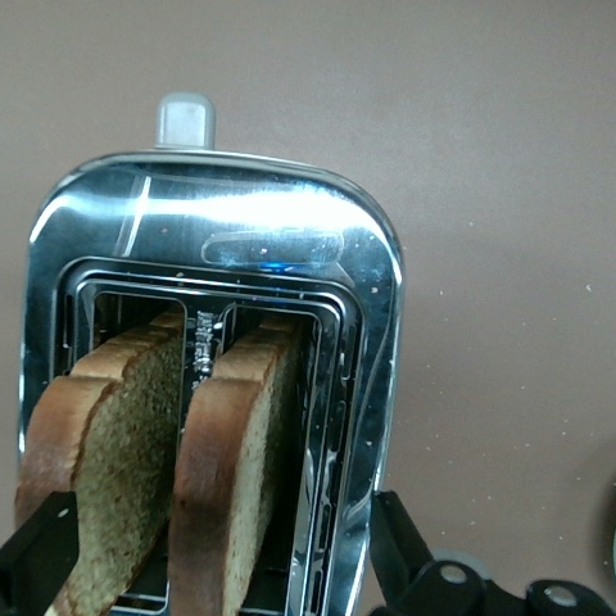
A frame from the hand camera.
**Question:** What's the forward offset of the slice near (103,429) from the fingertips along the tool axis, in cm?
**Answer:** Estimated 1.2cm.

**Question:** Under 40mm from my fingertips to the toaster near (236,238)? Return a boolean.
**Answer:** False

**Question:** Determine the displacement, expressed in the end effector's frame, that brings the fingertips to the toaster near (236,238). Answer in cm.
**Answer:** Go 0.3cm to the right, 8.8cm up and 2.8cm forward.

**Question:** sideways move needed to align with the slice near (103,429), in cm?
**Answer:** Something like 4.4cm to the left.

